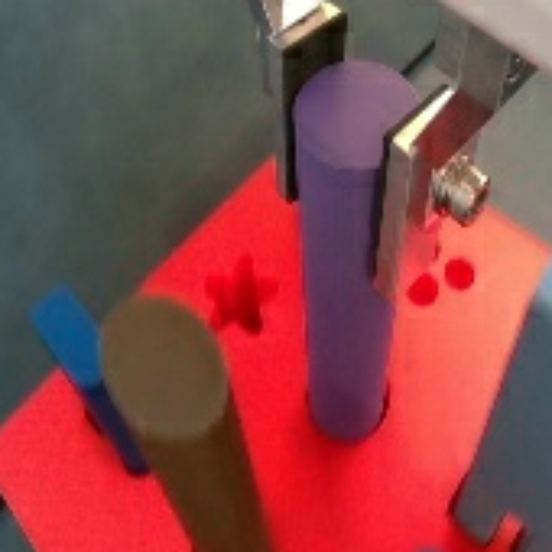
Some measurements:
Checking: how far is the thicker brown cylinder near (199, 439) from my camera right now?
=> About 10.4 cm
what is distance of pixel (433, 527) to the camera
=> About 18.4 cm
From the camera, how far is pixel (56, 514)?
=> About 20.4 cm
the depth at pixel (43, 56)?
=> About 28.1 cm
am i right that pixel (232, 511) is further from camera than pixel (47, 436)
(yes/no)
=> No
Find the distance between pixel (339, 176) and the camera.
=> About 12.1 cm
